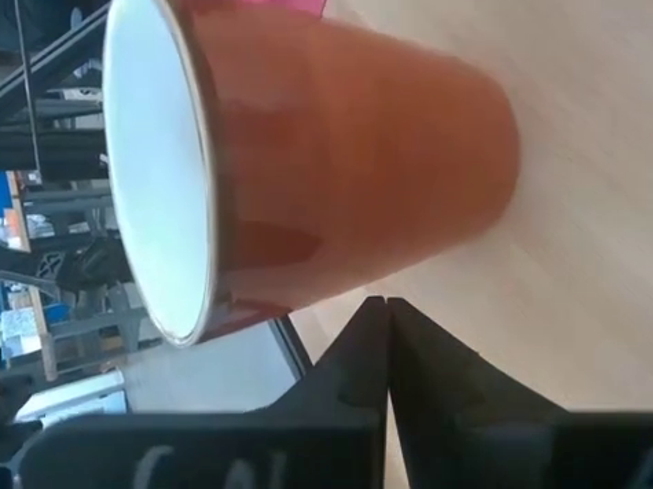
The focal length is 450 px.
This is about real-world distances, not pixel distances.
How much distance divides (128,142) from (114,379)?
429.9cm

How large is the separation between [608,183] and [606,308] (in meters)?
0.04

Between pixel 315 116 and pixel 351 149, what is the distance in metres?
0.01

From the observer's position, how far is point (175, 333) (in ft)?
0.39

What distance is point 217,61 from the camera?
9.3 cm

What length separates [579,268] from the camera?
0.472ft

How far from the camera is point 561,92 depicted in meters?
0.14

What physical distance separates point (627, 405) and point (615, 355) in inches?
0.66

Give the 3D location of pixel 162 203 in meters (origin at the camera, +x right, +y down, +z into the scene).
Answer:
(-0.041, -0.010, 0.115)

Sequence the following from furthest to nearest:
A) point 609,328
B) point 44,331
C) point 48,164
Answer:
point 44,331, point 48,164, point 609,328

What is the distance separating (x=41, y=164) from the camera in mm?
491

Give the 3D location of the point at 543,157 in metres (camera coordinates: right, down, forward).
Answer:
(0.074, -0.030, 0.147)

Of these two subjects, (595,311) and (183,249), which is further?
(595,311)

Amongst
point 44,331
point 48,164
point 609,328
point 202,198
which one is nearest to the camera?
point 202,198

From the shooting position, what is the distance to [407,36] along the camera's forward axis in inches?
7.43

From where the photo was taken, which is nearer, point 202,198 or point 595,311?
point 202,198

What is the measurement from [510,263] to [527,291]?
1.2 centimetres

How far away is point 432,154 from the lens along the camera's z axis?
13.2 centimetres

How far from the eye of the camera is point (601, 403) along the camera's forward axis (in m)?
0.14

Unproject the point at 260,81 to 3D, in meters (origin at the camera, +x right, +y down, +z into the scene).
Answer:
(-0.014, -0.036, 0.098)

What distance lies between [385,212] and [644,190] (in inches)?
2.98

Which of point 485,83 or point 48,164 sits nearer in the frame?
point 485,83

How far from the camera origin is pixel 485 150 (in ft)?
0.48
